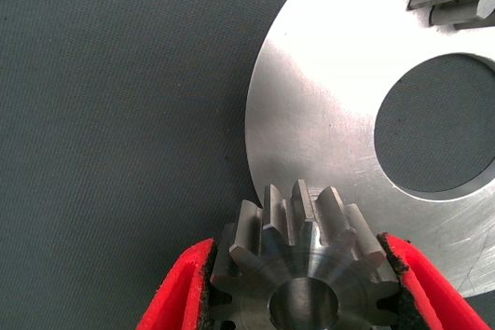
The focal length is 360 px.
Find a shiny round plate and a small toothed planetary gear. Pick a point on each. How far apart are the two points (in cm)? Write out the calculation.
Shiny round plate: pixel (336, 99), depth ≈ 11.2 cm
Small toothed planetary gear: pixel (303, 295), depth ≈ 8.0 cm
Gap across the image ≈ 5.1 cm
Depth gap = 11.2 - 8.0 = 3.2 cm
Straight-line distance = √(gap across the image² + depth gap²) = √(5.1² + 3.2²) = 6.0 cm
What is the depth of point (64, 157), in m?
0.12
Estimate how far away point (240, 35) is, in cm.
11.2
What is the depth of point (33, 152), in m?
0.12
